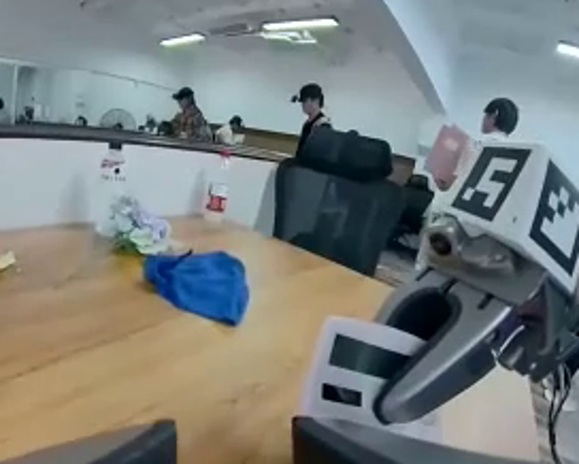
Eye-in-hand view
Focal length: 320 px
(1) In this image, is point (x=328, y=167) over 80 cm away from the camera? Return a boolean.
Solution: True
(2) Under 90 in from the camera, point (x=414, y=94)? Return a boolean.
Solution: False
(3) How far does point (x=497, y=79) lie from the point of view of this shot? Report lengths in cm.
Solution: 392.2
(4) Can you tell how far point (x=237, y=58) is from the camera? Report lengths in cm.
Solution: 531.5
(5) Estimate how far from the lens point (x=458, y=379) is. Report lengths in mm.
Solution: 173
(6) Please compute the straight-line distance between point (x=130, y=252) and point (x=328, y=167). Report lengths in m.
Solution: 0.894
